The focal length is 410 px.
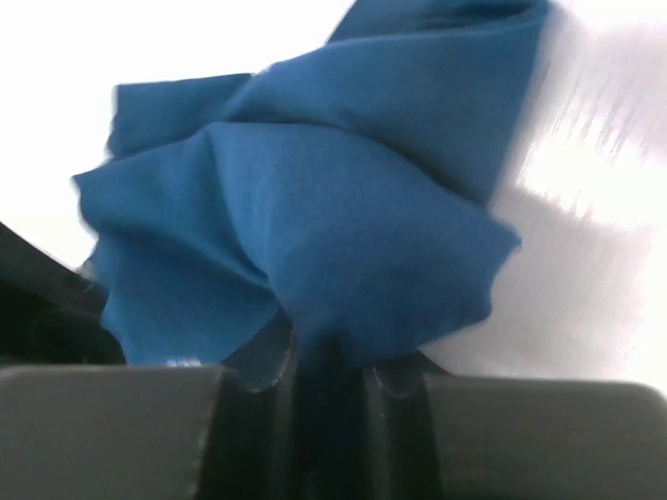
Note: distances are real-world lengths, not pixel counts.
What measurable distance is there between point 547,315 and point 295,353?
90mm

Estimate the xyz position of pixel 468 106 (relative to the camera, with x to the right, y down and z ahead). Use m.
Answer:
(0.041, -0.046, 0.124)

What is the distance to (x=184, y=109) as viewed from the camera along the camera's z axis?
16.5 cm

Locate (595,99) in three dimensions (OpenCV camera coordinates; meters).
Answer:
(0.075, -0.045, 0.115)

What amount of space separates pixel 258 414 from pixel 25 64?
0.42 meters

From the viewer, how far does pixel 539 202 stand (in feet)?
0.42

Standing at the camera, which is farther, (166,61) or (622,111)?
(166,61)

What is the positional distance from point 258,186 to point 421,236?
5.5 centimetres

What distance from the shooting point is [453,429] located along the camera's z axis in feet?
0.10

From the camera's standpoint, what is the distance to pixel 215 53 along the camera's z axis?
0.656ft

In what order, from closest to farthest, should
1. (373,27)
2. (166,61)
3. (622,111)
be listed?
(622,111), (373,27), (166,61)

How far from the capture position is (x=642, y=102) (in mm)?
110

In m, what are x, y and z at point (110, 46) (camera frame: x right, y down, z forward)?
(-0.145, -0.133, 0.252)

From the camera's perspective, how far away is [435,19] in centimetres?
12.9

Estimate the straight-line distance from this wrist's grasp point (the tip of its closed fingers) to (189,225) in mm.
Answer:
65

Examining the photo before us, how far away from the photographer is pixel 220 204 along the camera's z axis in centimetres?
15.0

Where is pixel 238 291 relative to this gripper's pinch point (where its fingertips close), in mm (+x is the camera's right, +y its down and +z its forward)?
(-37, -3, 6)

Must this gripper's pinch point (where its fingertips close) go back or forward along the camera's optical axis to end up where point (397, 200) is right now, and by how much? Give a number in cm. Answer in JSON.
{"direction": "back", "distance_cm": 3.2}

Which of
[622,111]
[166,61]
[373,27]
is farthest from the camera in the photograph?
[166,61]

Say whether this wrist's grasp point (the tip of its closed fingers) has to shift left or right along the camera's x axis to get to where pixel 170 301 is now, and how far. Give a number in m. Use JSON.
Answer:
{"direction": "left", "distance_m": 0.065}

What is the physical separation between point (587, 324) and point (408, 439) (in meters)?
0.11

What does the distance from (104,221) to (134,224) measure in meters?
0.01

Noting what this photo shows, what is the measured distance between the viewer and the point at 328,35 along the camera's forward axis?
159 millimetres

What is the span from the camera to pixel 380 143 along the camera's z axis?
0.421 ft

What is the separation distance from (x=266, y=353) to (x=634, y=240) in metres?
0.11

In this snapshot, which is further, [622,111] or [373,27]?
[373,27]
